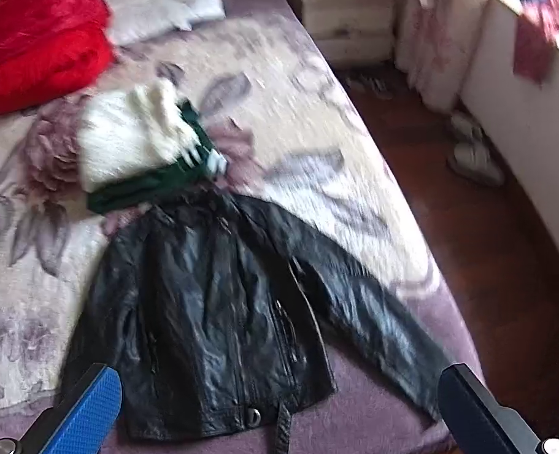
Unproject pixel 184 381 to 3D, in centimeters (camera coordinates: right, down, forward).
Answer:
(-16.8, 27.1, 61.9)

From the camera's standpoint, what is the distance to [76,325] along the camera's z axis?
28.09 inches

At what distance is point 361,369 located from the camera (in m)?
0.631

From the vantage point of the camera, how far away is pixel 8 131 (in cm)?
110.4

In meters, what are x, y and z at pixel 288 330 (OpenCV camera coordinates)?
(0.016, 0.187, 0.672)

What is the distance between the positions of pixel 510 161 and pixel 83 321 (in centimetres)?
161.8

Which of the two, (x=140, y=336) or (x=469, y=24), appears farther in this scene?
(x=469, y=24)

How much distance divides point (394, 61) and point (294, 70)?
38.93 inches

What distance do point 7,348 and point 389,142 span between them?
1.521 meters

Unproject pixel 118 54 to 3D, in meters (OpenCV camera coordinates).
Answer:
(-0.618, -0.680, 1.279)

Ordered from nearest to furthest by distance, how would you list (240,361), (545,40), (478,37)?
(240,361)
(545,40)
(478,37)

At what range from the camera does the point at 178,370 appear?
0.632 meters

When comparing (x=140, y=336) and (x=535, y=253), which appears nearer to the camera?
(x=140, y=336)

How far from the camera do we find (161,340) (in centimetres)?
67.1

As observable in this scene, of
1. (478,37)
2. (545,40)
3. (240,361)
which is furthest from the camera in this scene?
(478,37)

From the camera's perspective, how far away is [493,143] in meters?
1.474

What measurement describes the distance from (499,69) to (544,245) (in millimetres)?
724

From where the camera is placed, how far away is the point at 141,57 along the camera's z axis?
1.247 meters

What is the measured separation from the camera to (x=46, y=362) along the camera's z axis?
66.6 cm

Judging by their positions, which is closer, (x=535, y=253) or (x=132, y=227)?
(x=132, y=227)

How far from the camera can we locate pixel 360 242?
77.7 cm

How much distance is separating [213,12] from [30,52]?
0.724 meters

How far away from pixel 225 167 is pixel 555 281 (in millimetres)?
1251
